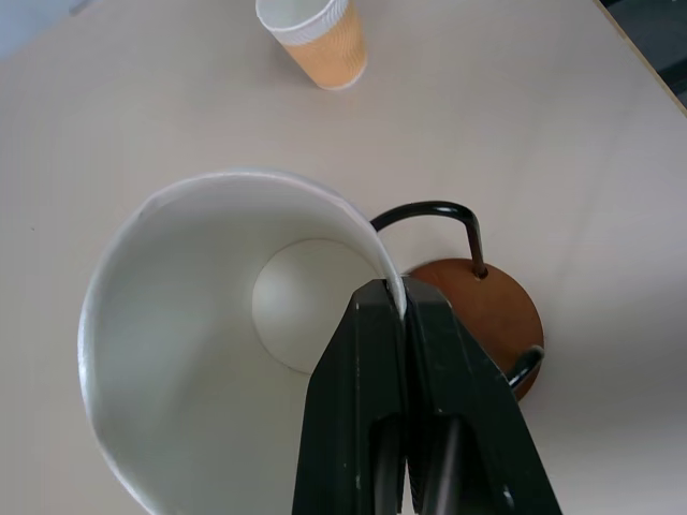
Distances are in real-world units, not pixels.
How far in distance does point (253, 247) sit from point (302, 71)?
0.958ft

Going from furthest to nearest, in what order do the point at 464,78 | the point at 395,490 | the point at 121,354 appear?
the point at 464,78 → the point at 121,354 → the point at 395,490

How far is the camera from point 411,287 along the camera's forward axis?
8.2 cm

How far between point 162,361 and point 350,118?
289 millimetres

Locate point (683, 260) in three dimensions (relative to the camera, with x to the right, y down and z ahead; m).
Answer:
(0.202, 0.000, 0.248)

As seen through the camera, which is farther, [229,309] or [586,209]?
[586,209]

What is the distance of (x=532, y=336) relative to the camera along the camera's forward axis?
0.831 feet

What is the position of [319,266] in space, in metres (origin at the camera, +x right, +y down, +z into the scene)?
(-0.008, 0.002, 0.145)

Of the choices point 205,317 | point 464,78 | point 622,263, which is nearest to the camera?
point 205,317

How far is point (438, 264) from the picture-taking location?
0.281m

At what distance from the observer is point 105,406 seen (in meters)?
0.081

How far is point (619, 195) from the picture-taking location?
0.267 m

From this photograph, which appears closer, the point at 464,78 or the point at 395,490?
the point at 395,490

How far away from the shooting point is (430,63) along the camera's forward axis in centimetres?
33.6

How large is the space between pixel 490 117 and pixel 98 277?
29.4cm

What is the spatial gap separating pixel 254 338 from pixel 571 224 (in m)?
0.221

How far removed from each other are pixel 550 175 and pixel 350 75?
0.579ft

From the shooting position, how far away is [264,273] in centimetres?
15.0

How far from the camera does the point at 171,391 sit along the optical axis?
100 millimetres

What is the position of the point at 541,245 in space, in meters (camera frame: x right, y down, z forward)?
(0.129, -0.009, 0.274)

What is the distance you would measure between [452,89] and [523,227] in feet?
0.404

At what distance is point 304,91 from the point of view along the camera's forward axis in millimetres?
372
